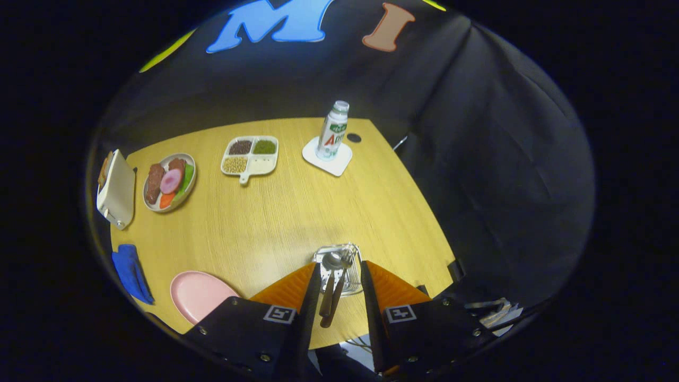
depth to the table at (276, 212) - 0.38 metres
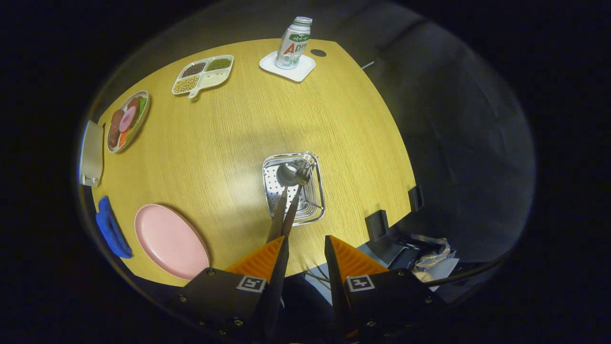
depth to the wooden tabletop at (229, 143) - 0.28 metres
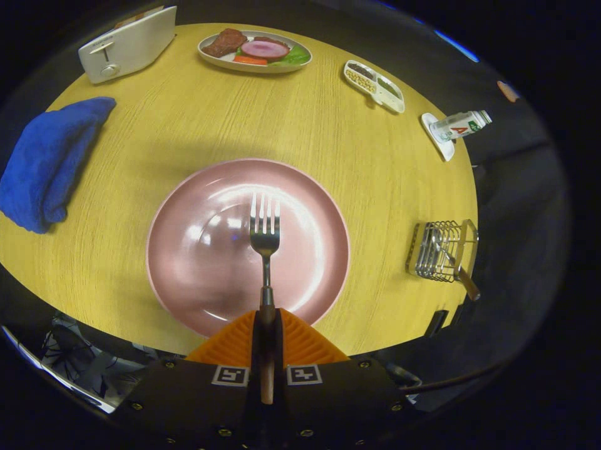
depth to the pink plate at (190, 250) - 0.17 metres
